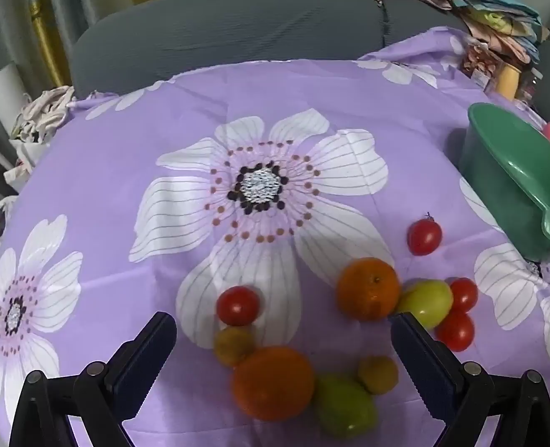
Of point (251, 75) and point (420, 417), the shallower in depth is point (420, 417).
In this photo, of point (178, 140) and point (502, 174), the more distant one is point (178, 140).
Between point (337, 226) and point (345, 274), the more distant from the lens is point (337, 226).
